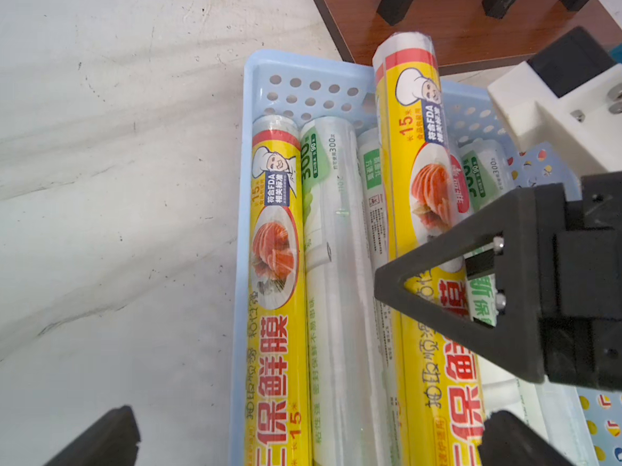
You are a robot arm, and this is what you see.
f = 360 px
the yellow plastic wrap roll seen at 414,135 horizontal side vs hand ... Right.
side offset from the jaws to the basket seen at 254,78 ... Left: 4.2 cm.
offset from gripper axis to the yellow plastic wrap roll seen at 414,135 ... Right: 5.8 cm, up: 3.9 cm.
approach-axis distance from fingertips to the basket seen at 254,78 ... 20.2 cm.
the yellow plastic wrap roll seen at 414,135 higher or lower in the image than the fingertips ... Higher.
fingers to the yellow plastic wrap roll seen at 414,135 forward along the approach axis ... 14.6 cm.
